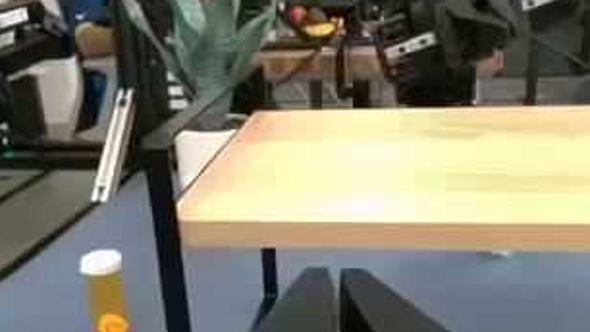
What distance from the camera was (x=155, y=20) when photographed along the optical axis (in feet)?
2.458

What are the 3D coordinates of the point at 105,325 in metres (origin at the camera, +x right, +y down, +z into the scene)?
(-0.129, 0.108, 0.418)

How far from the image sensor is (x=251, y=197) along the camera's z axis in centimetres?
28.4

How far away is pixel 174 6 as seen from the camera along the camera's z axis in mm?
686

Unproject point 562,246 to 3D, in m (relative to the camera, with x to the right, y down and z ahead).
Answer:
(0.104, 0.031, 0.244)

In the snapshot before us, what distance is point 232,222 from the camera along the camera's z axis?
0.267m

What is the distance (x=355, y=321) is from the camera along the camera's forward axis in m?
0.087

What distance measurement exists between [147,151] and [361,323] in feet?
0.619

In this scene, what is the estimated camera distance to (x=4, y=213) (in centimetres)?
279.7

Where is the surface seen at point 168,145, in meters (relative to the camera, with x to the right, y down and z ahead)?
(-0.052, -0.008, 0.259)

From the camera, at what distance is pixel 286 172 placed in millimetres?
307

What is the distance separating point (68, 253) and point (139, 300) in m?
0.119

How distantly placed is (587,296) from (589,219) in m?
0.220

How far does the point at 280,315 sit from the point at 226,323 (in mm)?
354

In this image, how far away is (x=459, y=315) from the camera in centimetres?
41.7

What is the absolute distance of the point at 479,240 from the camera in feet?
0.814

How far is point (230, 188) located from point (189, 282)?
0.678 feet
